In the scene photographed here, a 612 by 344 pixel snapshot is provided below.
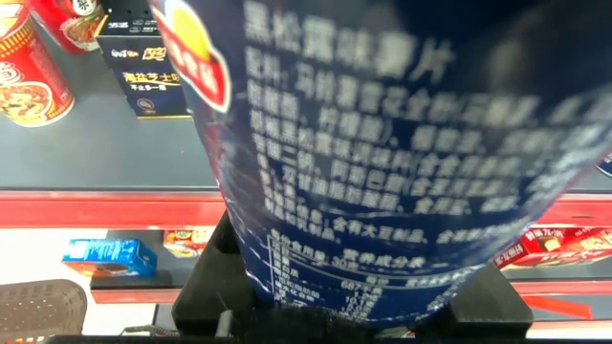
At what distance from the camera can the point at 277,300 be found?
70 mm

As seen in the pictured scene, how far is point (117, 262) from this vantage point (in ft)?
1.879

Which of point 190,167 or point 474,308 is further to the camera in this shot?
point 190,167

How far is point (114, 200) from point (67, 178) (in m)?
0.054

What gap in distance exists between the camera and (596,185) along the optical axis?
1.181 feet

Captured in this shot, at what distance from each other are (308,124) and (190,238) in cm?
62.9

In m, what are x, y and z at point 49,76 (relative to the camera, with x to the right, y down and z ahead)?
(-0.263, -0.100, 0.316)

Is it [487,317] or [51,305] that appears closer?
[487,317]

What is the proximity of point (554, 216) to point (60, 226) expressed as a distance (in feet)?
1.746

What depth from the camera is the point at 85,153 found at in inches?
12.72

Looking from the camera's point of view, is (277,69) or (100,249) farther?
(100,249)

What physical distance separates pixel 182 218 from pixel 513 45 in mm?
326

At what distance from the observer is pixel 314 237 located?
0.050 metres

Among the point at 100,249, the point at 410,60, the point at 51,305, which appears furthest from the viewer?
the point at 100,249

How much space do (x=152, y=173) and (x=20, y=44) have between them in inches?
6.16

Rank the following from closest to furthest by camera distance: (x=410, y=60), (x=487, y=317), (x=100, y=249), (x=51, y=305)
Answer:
(x=410, y=60) < (x=487, y=317) < (x=51, y=305) < (x=100, y=249)

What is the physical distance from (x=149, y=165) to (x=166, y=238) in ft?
1.099

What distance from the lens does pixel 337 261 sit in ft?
0.174

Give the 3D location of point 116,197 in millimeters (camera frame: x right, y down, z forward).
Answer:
(-186, 21, 303)

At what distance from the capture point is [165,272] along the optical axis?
2.158ft

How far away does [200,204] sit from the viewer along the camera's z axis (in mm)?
307

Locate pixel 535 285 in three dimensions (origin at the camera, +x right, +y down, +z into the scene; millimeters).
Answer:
(530, 257, 732)

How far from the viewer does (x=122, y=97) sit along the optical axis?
1.195ft
